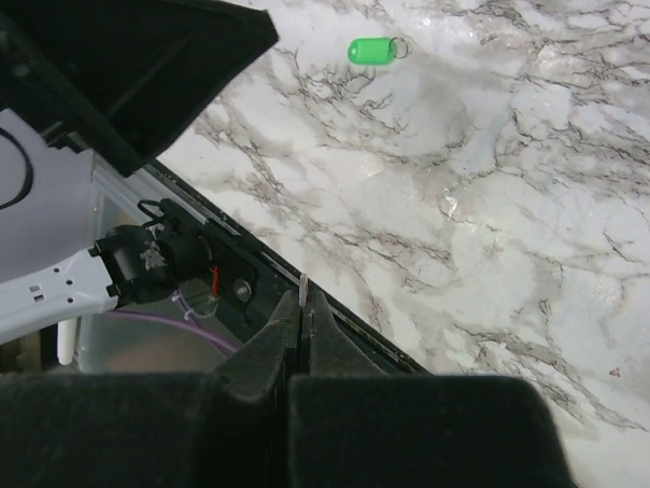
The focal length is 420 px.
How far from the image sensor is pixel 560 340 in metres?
0.34

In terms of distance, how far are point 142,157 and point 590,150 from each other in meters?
0.30

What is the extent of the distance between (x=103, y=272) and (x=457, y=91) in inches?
15.60

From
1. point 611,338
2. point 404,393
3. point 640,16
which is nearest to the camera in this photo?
point 404,393

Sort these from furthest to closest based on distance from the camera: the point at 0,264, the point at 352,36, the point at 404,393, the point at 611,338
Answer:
the point at 0,264, the point at 352,36, the point at 611,338, the point at 404,393

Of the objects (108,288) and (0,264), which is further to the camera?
(0,264)

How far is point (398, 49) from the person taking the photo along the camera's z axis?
36.9 cm

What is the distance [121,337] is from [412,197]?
651 mm

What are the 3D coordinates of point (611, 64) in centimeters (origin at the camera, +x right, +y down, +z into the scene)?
(19.6, -12.3, 28.7)

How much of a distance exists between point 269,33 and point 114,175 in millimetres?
602

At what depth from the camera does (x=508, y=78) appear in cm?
32.5

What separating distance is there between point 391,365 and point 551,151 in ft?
0.85

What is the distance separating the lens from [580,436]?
0.35 metres

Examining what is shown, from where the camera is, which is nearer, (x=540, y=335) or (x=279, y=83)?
(x=540, y=335)

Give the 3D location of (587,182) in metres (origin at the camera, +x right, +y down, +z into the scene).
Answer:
(0.193, -0.045, 0.310)

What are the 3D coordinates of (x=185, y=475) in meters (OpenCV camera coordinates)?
(-0.010, 0.017, 0.030)

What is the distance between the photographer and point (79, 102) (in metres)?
0.13

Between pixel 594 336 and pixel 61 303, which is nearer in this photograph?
pixel 594 336

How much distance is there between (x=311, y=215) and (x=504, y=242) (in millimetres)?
202

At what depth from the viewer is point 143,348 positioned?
2.460ft

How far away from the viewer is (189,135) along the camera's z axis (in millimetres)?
553

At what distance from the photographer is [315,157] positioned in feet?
1.46

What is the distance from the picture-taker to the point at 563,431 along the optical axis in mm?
31
